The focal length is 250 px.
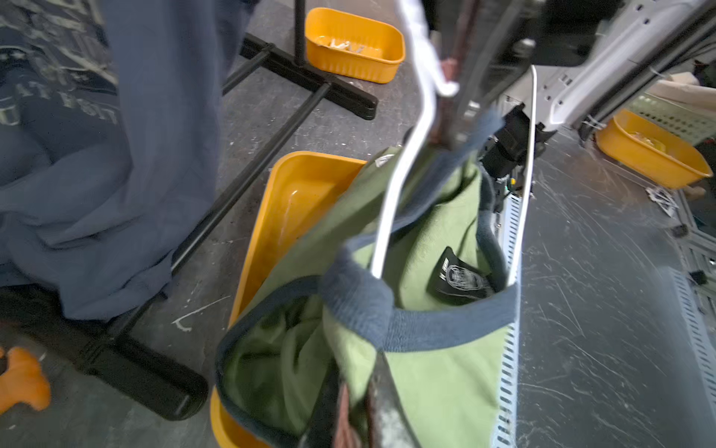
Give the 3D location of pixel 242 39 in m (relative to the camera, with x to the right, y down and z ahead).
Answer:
(-0.100, -0.141, 0.217)

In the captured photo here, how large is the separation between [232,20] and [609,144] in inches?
35.70

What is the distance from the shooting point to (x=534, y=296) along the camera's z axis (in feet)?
1.447

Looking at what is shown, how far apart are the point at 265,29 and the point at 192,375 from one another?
71.0cm

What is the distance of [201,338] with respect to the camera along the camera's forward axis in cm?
31.3

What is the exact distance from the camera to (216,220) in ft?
1.235

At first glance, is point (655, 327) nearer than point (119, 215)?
No

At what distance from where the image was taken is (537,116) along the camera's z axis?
410mm

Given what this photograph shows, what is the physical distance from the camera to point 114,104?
9.91 inches

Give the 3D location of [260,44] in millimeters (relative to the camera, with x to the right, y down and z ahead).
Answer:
(-216, -353, 557)

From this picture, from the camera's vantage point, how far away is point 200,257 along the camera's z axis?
35.7 centimetres

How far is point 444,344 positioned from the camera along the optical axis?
0.100 m

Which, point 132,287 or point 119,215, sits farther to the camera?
point 132,287

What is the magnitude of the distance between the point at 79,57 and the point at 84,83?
0.030 m

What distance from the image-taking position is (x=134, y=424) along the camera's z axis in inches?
10.50

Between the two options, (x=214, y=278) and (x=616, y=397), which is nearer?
(x=214, y=278)

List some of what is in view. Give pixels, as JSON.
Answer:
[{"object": "hanger", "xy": [389, 205]}]

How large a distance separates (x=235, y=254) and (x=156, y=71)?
24.3cm
